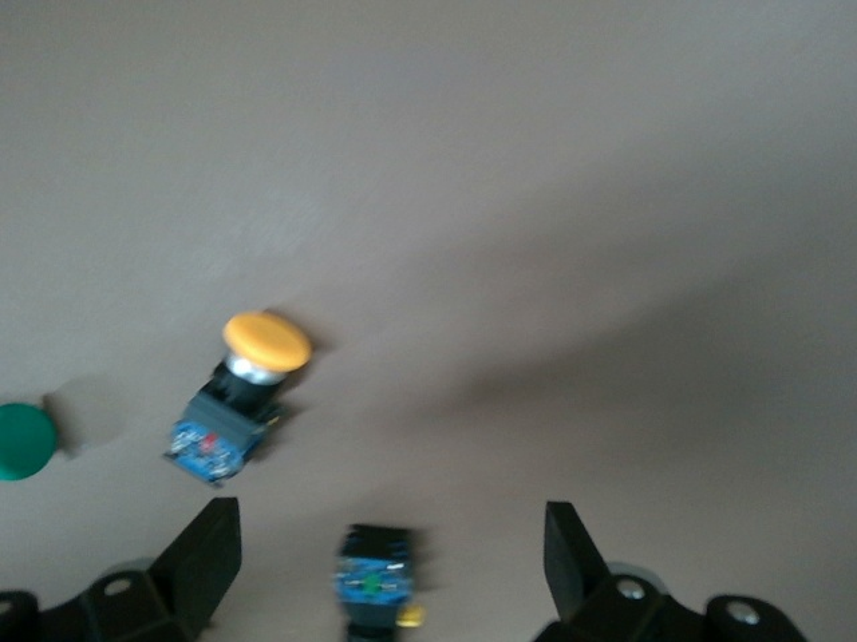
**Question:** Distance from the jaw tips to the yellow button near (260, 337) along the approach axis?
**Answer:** Roughly 0.078 m.

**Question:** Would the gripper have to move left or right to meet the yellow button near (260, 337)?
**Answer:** Left, I think.

